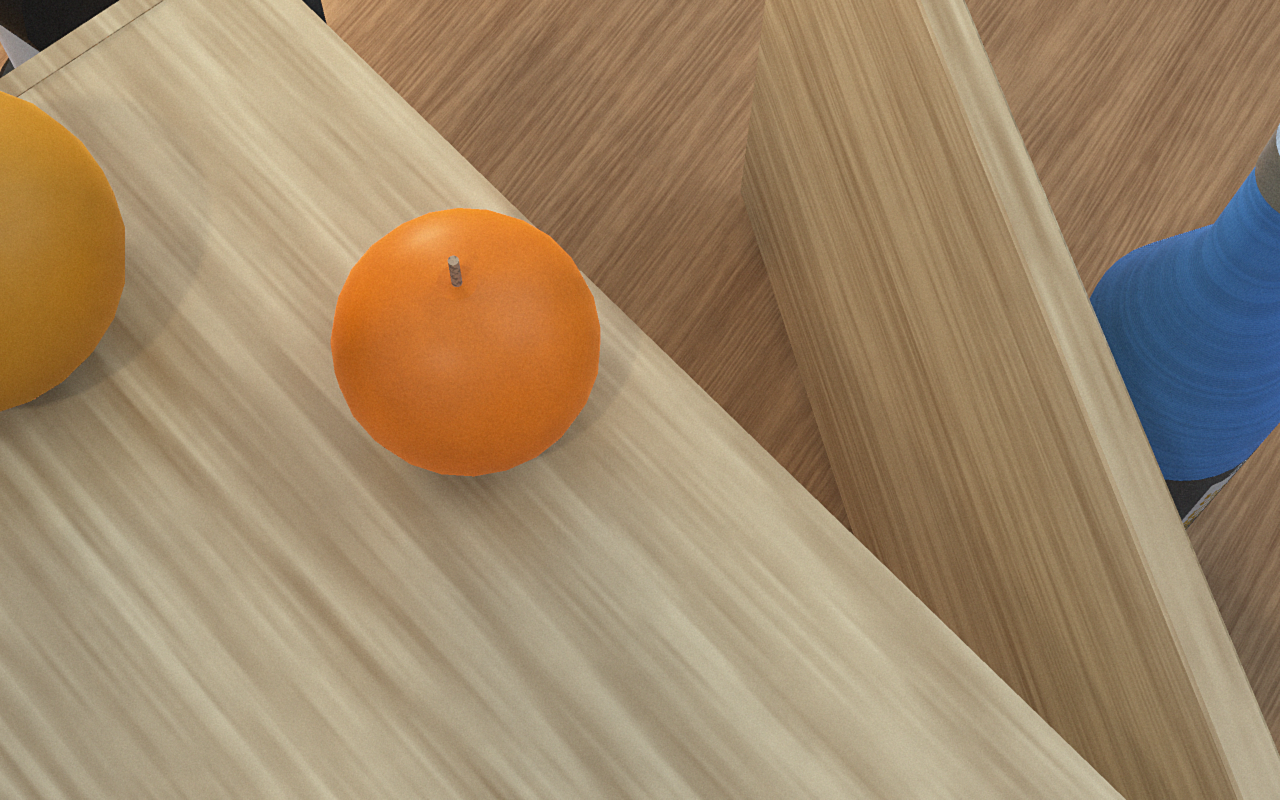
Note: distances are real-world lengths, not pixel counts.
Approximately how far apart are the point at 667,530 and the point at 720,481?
0.019 metres

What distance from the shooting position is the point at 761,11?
85.7 centimetres

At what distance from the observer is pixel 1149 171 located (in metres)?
0.820

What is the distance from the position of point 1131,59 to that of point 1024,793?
54.1cm

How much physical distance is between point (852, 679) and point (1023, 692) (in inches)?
6.14

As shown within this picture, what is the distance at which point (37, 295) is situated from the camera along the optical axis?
1.281 ft

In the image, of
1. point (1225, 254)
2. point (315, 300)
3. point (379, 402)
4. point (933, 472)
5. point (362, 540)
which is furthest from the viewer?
point (933, 472)

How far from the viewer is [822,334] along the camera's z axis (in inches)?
27.94

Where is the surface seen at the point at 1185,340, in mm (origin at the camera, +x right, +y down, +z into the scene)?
(173, -19, 537)

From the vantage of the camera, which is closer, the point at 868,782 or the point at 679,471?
the point at 868,782

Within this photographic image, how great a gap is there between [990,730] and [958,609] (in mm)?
195

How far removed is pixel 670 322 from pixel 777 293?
5.1 centimetres

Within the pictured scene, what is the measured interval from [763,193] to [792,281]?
4.6cm

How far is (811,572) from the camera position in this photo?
1.391 feet

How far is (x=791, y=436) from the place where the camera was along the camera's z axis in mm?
758

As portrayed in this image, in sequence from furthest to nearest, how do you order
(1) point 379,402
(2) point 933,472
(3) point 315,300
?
1. (2) point 933,472
2. (3) point 315,300
3. (1) point 379,402

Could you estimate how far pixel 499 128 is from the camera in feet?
2.705

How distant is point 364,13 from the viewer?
0.852m

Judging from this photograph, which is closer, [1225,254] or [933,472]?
[1225,254]

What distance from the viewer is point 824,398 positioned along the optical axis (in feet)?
2.402

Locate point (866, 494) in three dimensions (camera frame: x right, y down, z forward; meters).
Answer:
(0.093, 0.039, 0.697)

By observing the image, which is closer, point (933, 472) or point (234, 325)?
point (234, 325)

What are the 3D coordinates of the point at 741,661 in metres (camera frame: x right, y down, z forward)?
(0.025, 0.064, 0.414)
